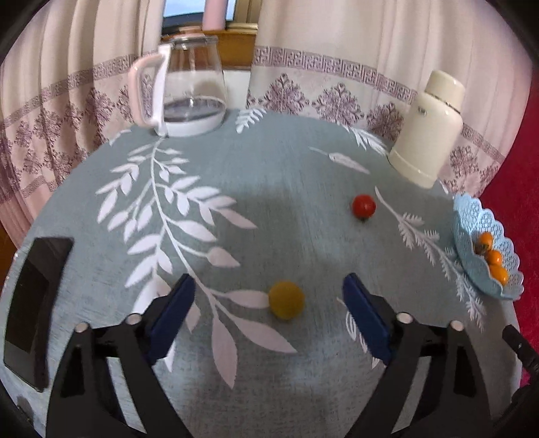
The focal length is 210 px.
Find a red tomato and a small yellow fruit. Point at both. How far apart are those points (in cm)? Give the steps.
Red tomato: pixel (364, 205), depth ≈ 22.1 cm
Small yellow fruit: pixel (286, 300), depth ≈ 13.5 cm
Gap across the image ≈ 12.2 cm
Depth gap = 22.1 - 13.5 = 8.6 cm
Total distance = sqrt(gap across the image^2 + depth gap^2) = sqrt(12.2^2 + 8.6^2) = 14.9 cm
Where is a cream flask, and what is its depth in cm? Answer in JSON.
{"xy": [427, 131], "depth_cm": 27.3}
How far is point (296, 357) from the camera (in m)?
0.122
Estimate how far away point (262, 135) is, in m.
0.352
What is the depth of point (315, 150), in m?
0.334
